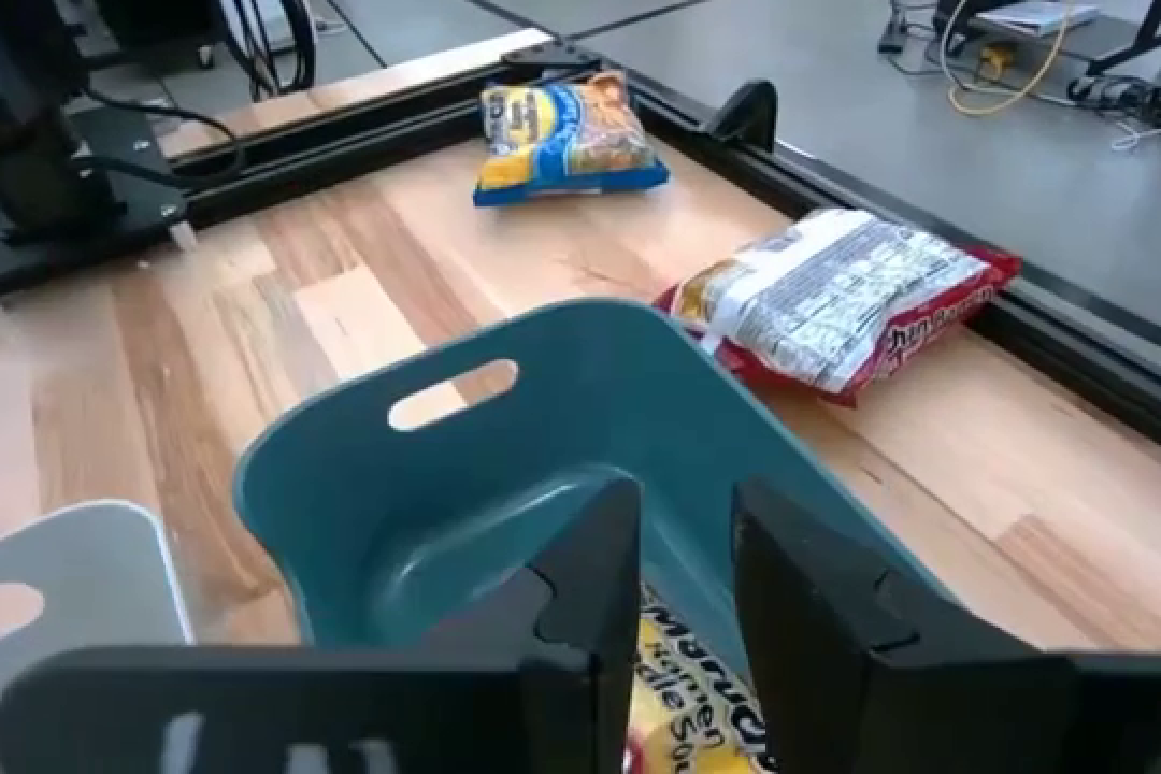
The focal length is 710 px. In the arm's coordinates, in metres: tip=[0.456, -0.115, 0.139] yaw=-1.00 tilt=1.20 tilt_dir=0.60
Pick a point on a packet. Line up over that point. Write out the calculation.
Packet: pixel (680, 686)
Where the gripper would land: below the picture
Offset right in the picture ≈ -0.003 m
Offset up in the picture ≈ 0.021 m
Picture right, in the arm's axes = (cos(yaw), sin(yaw)) = (cos(-1.00), sin(-1.00)) = (0.540, -0.841)
Picture up, in the arm's axes = (-sin(yaw), cos(yaw)) = (0.841, 0.540)
Move = offset right × picture right + offset up × picture up = -0.003 × (0.540, -0.841) + 0.021 × (0.841, 0.540) = (0.016, 0.014) m
New position = tip + move = (0.456, -0.115) + (0.016, 0.014) = (0.472, -0.101) m
Length of the move = √(0.016² + 0.014²) = 0.021 m
Lined up before the move (within 0.02 m)? 0.021 ≥ 0.02, so no
